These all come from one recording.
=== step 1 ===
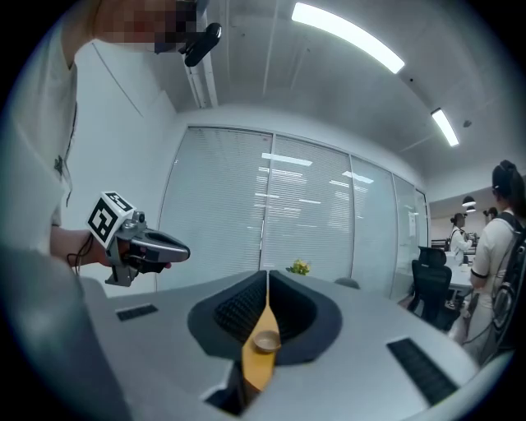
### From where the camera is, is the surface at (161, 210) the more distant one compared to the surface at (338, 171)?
nope

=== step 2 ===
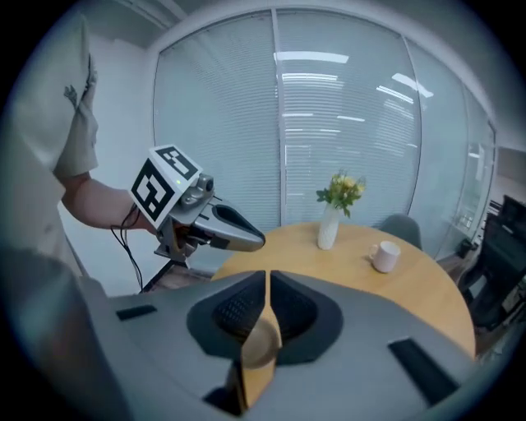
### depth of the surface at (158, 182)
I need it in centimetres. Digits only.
11

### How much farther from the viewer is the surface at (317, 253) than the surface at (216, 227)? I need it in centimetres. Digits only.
34

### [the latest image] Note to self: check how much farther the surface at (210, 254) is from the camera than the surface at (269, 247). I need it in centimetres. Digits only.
65

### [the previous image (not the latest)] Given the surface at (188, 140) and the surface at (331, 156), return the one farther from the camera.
surface at (331, 156)

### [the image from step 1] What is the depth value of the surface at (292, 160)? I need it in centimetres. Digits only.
135

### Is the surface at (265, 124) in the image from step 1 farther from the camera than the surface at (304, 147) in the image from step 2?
yep

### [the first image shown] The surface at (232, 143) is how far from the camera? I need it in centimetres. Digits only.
128

